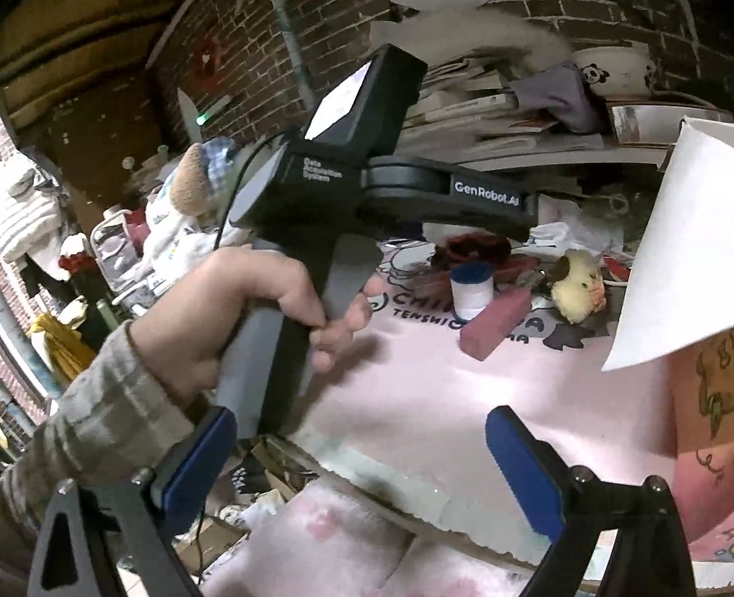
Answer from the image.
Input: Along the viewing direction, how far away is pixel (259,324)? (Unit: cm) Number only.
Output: 13.5
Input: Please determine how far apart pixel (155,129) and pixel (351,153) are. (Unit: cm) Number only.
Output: 185.2
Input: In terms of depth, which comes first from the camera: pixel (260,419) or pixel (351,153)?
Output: pixel (351,153)
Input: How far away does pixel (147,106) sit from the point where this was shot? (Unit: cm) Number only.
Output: 116.1
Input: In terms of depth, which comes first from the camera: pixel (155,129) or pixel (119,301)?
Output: pixel (119,301)
